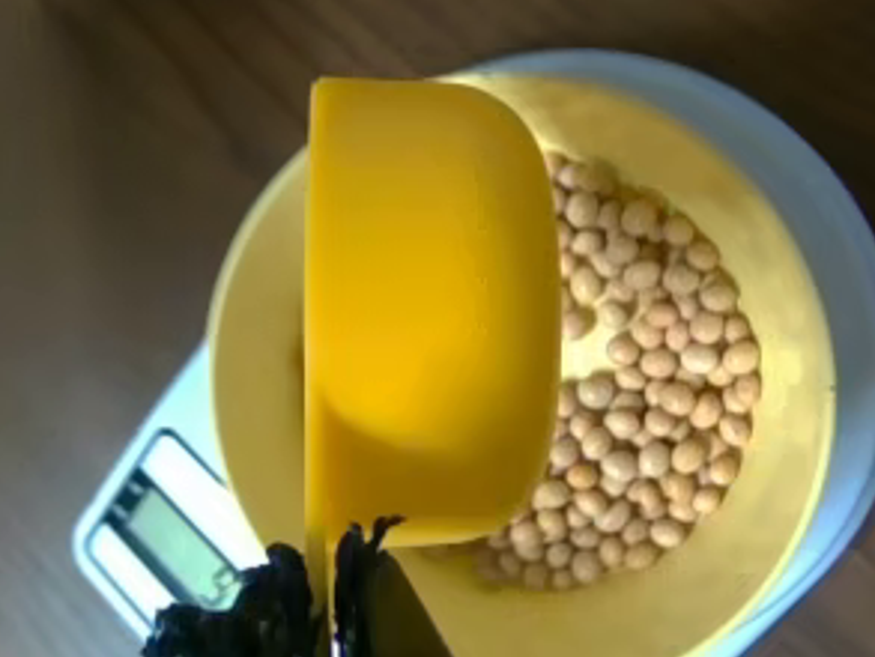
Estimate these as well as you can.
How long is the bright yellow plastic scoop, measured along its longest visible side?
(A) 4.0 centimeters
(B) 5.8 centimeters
B
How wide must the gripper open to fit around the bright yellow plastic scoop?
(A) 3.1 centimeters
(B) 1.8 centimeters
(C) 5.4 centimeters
A
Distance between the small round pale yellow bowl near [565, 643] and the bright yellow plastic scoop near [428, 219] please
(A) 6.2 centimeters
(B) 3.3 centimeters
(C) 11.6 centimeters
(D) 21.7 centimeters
C
